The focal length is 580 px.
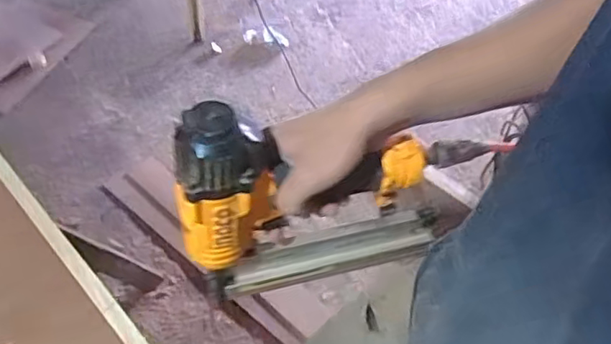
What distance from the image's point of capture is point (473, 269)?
0.405 meters

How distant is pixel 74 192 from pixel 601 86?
1616mm

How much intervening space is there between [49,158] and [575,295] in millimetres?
1688

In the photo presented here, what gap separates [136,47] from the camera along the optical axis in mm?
2059

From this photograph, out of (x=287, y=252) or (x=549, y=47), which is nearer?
(x=549, y=47)

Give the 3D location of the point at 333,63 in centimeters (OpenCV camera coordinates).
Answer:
(10.0, -38.2, 204.0)

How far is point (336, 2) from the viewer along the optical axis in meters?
2.253

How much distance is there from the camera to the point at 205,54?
2.022 m

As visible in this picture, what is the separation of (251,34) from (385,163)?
1698 millimetres

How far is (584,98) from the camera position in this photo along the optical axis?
299 mm

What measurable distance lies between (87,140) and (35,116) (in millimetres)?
214

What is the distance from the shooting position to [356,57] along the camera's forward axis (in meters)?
2.064

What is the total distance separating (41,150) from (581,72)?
174.1 cm

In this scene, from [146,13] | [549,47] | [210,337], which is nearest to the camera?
[549,47]

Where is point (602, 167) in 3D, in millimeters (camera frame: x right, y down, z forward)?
(152, -2, 296)

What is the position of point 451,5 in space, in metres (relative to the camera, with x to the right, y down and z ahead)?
(0.567, -0.648, 2.250)

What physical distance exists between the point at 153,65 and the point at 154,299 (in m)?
0.882

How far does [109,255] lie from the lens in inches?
52.85

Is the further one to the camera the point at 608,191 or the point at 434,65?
the point at 434,65

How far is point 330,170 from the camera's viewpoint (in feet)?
1.424

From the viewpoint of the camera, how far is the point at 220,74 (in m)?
1.963

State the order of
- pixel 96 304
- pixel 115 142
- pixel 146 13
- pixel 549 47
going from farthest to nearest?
pixel 146 13 → pixel 115 142 → pixel 96 304 → pixel 549 47

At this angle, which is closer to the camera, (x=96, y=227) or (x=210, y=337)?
(x=210, y=337)
